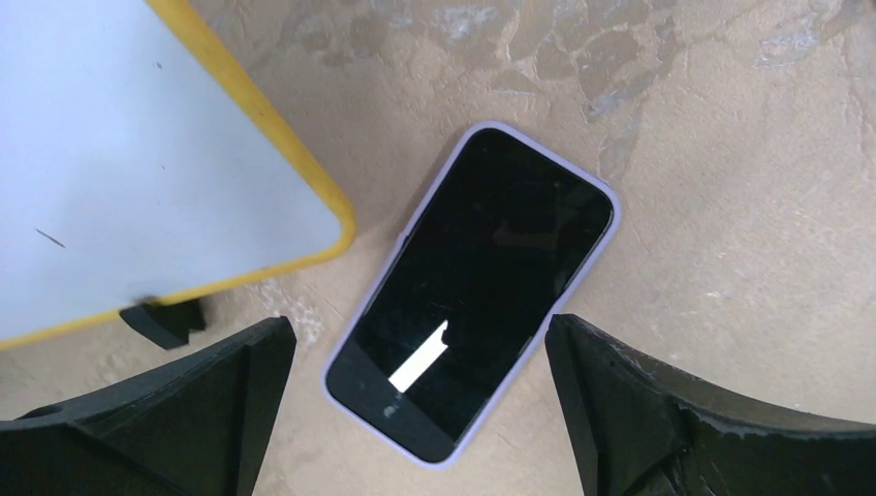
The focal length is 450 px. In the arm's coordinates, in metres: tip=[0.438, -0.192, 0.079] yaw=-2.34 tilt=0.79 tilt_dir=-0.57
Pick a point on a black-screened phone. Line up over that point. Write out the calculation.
Black-screened phone: pixel (476, 290)
Where the gripper would land: (447, 302)
Offset right in the image: about 0.013 m
Offset up in the image: about 0.005 m
Image right, in the arm's axes = (cos(yaw), sin(yaw)) = (cos(-2.34), sin(-2.34)) = (-0.696, -0.718)
Image up, in the arm's axes = (-sin(yaw), cos(yaw)) = (0.718, -0.696)
Move = offset right * image right + offset up * image up = 0.013 * (-0.696, -0.718) + 0.005 * (0.718, -0.696) = (-0.005, -0.013) m
New position = tip + move = (0.438, -0.192) + (-0.005, -0.013) = (0.433, -0.205) m
Length of the move = sqrt((-0.005)^2 + (-0.013)^2) = 0.014 m
Lined up before moving (within 0.02 m)? 0.014 < 0.02, so yes
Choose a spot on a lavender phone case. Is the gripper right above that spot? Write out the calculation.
Lavender phone case: pixel (614, 212)
Where the gripper would land: (447, 302)
Offset right in the image: about 0.069 m
Offset up in the image: about 0.040 m
Image right, in the arm's axes = (cos(yaw), sin(yaw)) = (cos(-2.34), sin(-2.34)) = (-0.696, -0.718)
Image up, in the arm's axes = (-sin(yaw), cos(yaw)) = (0.718, -0.696)
Move = offset right * image right + offset up * image up = 0.069 * (-0.696, -0.718) + 0.040 * (0.718, -0.696) = (-0.019, -0.077) m
New position = tip + move = (0.438, -0.192) + (-0.019, -0.077) = (0.419, -0.269) m
Length of the move = sqrt((-0.019)^2 + (-0.077)^2) = 0.079 m
Lined up (within 0.02 m)? 0.079 >= 0.02, so no
